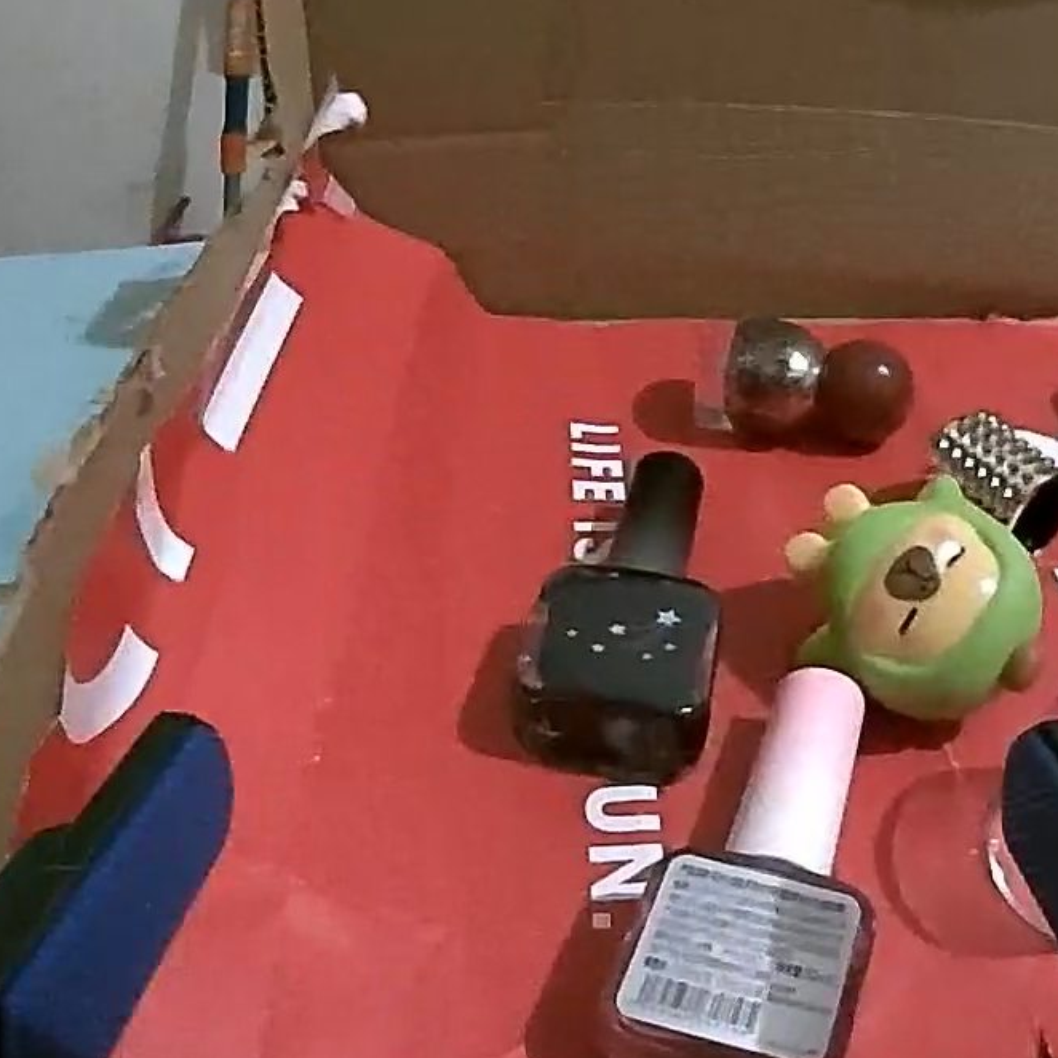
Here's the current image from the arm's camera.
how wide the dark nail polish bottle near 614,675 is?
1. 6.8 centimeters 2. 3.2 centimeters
2
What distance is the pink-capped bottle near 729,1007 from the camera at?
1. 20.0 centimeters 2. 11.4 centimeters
2
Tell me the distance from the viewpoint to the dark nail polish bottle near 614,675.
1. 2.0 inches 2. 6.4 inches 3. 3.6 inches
2
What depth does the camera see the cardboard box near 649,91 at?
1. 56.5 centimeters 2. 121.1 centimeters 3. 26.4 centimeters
3
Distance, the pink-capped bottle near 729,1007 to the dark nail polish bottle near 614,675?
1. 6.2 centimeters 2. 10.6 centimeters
1
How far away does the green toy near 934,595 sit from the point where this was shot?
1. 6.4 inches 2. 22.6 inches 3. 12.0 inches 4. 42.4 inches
1
